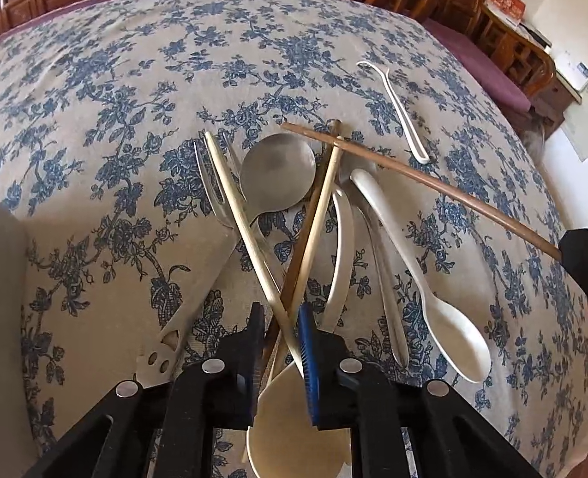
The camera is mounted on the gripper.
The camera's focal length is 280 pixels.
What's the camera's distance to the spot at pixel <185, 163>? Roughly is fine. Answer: ~0.17 m
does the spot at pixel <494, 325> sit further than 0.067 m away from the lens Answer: Yes
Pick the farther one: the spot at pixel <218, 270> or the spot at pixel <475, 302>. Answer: The spot at pixel <475, 302>
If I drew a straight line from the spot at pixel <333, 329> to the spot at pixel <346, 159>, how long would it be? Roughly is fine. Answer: ~0.11 m
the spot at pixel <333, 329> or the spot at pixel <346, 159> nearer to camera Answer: The spot at pixel <333, 329>
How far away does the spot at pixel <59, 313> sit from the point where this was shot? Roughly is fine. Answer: ~0.11 m
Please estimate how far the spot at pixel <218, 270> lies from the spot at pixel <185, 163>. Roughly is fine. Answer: ~0.07 m
